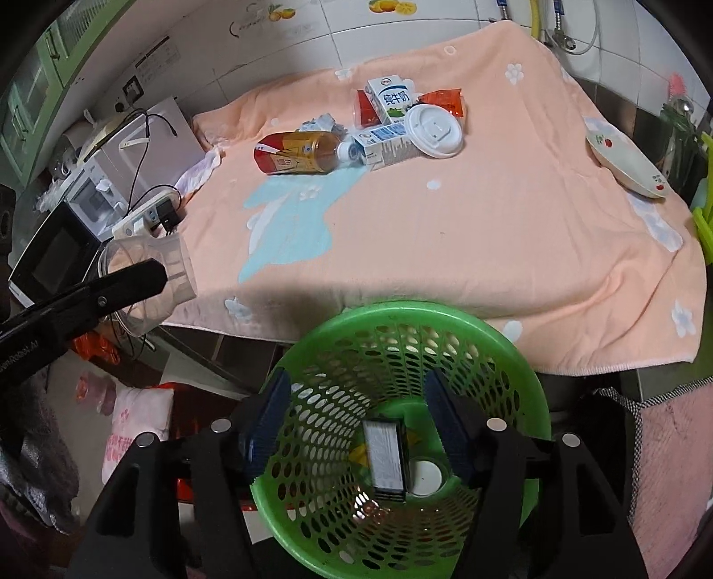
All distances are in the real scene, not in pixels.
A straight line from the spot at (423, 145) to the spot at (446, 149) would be 3.5 centimetres long.
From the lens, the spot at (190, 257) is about 35.4 centimetres away.
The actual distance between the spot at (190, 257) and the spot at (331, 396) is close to 28.5 centimetres.
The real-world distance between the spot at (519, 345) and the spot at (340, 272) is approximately 19.6 centimetres.
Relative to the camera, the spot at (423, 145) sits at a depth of 32.3 centimetres.
